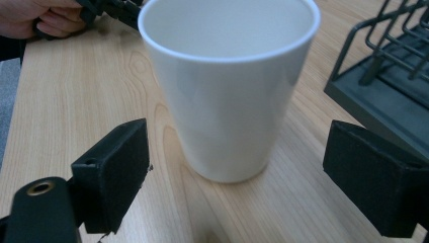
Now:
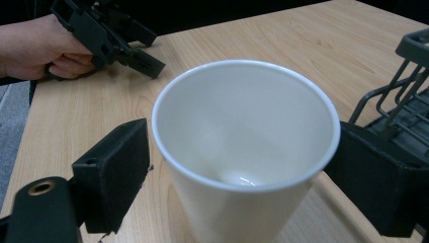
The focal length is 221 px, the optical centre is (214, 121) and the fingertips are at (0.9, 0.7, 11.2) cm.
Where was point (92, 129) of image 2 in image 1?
[86, 81]
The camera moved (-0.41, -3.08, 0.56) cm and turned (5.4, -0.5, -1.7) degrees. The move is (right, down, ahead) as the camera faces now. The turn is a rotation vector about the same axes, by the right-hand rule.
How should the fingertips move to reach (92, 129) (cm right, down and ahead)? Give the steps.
Match in image 1: (86, 81)
Lens distortion: small
With the camera's turn undone = (86, 81) rotated by (-5.4, 0.5, 1.7) degrees = (91, 99)
Disparity in y = 99 - 129 = -30 px
Pixels from centre = 99 - 121 = -22 px
Depth = (focal length · move down - pixels from centre · move ahead) / disparity = (221 · (-3.08) - (-22) · 0.56) / (-30) = (-680.68 - (-12.32)) / (-30) = -668.36 / (-30) = 22.3 cm
Right of the camera = (x - centre x) · depth / focal length = (92 - 214) · 22.3 / 221 = -12.3 cm
Down from the camera = (y - centre y) · depth / focal length = (129 - 121) · 22.3 / 221 = 0.8 cm
From the fingertips = (right, down, depth) - fingertips = (-12.3, 0.8, 22.3) - (0.9, 0.7, 11.2) = (-13.2, 0.1, 11.1) cm
Between the fingers? no
